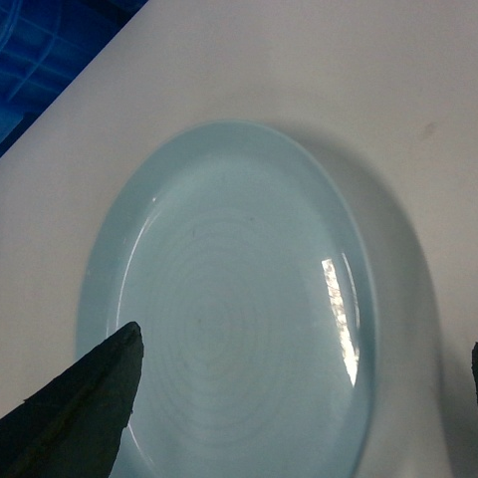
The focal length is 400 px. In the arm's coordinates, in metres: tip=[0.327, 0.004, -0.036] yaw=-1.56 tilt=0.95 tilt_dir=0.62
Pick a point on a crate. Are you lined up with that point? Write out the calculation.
Crate: pixel (15, 52)
Going straight down, the gripper lands at: (380, 337)
Offset right in the image ≈ -0.276 m
Offset up in the image ≈ 0.215 m
Image right, in the arm's axes = (cos(yaw), sin(yaw)) = (cos(-1.56), sin(-1.56)) = (0.011, -1.000)
Image up, in the arm's axes = (-sin(yaw), cos(yaw)) = (1.000, 0.011)
Move = offset right × image right + offset up × image up = -0.276 × (0.011, -1.000) + 0.215 × (1.000, 0.011) = (0.212, 0.278) m
New position = tip + move = (0.327, 0.004) + (0.212, 0.278) = (0.539, 0.282) m
Length of the move = √(0.212² + 0.278²) = 0.350 m
Lined up (within 0.02 m)? 0.350 ≥ 0.02, so no
